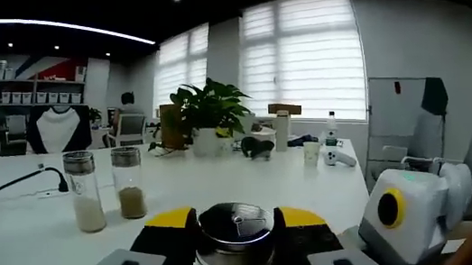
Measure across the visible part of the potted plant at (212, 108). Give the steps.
Physical size ≈ 33.0 cm
Edges: (182, 133), (237, 88)
Size in pixels = √((237 - 182)² + (133 - 88)²) = 71 px
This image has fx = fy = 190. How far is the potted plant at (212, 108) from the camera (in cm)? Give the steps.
Depth = focal length · physical size / size in pixels = 190 · 33.0 / 71 = 88.3 cm
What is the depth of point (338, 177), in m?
0.513
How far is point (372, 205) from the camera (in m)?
0.104
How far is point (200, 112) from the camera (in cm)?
84.3
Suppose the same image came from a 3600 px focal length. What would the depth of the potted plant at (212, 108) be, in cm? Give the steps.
Depth = focal length · physical size / size in pixels = 3600 · 33.0 / 71 = 1673.2 cm
